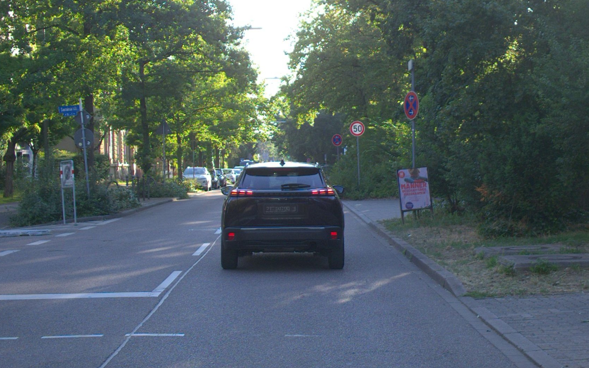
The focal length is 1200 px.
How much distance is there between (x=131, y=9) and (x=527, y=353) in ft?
92.9

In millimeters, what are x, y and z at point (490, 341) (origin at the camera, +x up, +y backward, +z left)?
(-1380, -10556, -1725)

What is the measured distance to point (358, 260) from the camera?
1910 cm

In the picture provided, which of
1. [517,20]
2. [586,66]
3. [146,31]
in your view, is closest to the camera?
[586,66]

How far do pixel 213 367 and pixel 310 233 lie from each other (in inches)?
282

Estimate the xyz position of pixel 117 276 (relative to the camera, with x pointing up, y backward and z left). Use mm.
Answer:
(-1286, -16789, 2468)

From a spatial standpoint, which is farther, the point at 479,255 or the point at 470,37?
the point at 470,37

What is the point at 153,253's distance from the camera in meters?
21.0

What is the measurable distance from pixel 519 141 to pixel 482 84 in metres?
4.36

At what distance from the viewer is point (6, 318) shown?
12.4 metres

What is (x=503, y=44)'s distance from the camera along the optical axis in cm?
2008

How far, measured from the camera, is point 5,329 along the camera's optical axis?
1146cm

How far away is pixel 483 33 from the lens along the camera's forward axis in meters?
20.4

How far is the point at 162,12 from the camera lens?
37695 mm

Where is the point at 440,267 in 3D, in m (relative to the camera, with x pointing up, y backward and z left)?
(-1.15, -16.52, -2.00)

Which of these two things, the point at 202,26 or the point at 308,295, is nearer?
the point at 308,295

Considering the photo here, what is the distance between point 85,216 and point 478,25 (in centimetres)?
1501

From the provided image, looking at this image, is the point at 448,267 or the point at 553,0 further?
the point at 553,0

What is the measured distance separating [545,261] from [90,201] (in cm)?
2238

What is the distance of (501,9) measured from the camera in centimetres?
1974

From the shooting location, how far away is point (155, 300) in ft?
44.6

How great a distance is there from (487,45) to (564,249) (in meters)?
4.54

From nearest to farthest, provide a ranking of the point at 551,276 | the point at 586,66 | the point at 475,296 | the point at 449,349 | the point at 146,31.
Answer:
1. the point at 449,349
2. the point at 475,296
3. the point at 551,276
4. the point at 586,66
5. the point at 146,31
